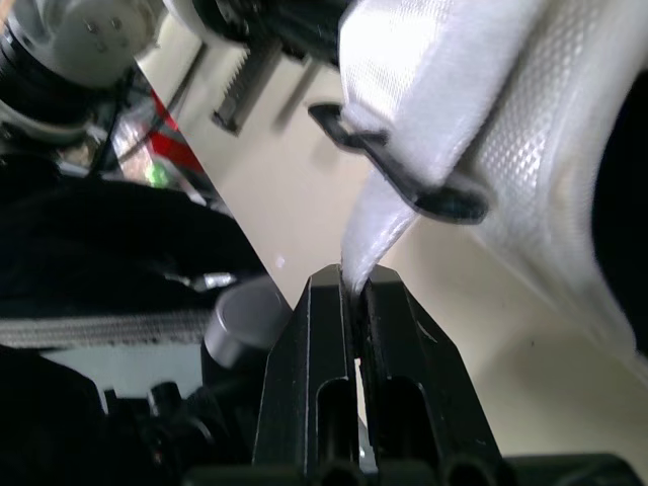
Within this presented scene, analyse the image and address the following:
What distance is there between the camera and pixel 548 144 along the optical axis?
0.06m

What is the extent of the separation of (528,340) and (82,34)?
9.15 inches

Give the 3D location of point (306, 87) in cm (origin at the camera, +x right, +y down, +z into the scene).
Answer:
(-1.0, -7.5, 18.7)

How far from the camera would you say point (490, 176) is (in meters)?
0.07

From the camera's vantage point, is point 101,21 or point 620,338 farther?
point 101,21

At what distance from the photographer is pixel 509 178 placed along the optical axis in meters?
0.07

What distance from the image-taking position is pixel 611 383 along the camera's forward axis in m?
0.09

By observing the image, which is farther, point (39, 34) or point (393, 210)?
point (39, 34)

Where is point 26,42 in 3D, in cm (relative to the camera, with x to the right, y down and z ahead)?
(-14.8, -10.0, 19.0)

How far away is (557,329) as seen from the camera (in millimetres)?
98

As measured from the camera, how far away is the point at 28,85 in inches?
8.24

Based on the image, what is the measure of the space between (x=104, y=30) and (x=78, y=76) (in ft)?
0.12

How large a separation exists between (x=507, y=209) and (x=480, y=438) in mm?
38

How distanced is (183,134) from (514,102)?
0.24 m

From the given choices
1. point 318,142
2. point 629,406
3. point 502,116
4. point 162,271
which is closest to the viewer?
point 502,116

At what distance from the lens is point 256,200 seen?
0.20 meters

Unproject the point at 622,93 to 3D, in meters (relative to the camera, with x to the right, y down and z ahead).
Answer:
(0.047, -0.024, 0.063)

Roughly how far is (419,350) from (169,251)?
820 mm

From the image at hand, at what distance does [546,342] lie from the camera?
100mm

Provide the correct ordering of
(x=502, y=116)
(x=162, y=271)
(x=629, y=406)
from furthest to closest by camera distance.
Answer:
(x=162, y=271) → (x=629, y=406) → (x=502, y=116)

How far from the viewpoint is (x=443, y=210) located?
63 millimetres

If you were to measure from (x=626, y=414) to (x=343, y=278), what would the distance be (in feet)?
0.23
